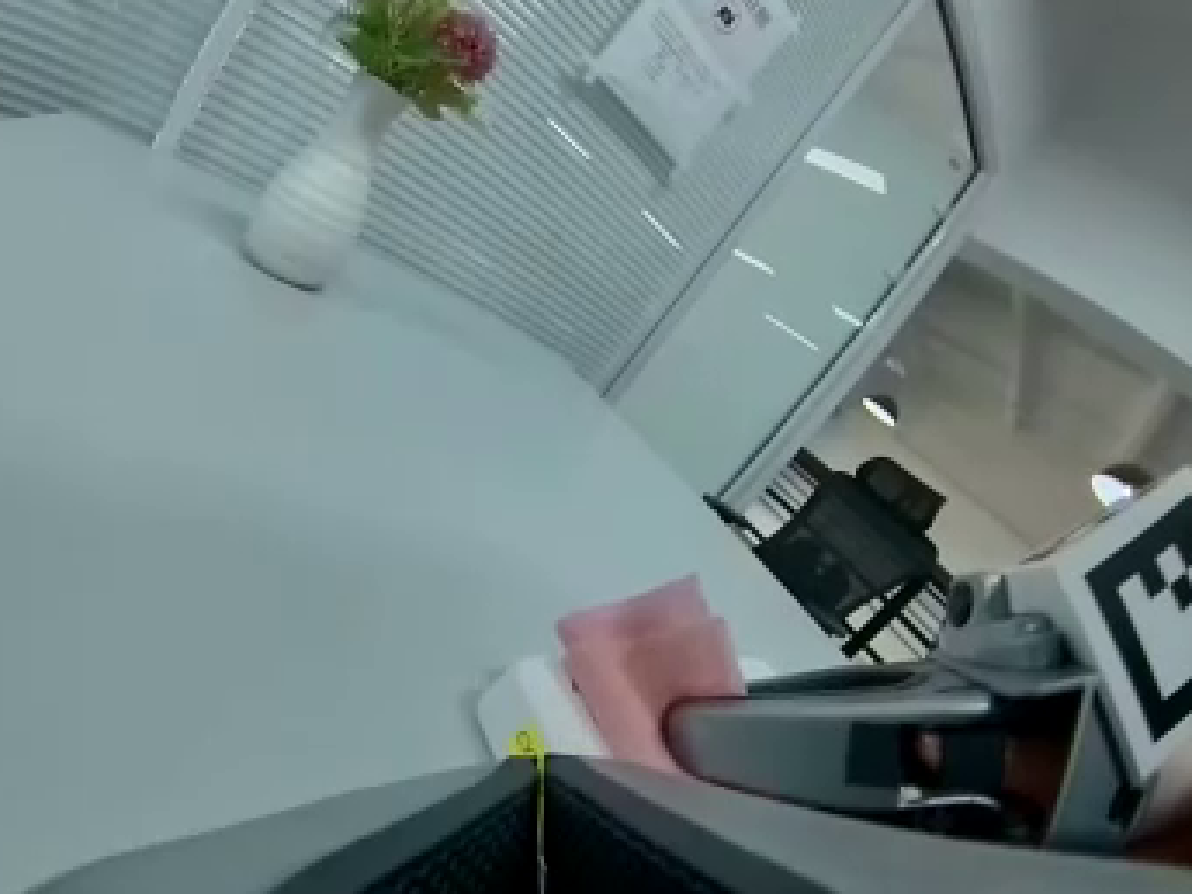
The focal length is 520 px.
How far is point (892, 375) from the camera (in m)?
3.922
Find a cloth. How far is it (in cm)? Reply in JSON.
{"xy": [639, 653], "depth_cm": 18.4}
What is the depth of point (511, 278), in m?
1.069
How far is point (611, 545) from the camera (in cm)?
41.3
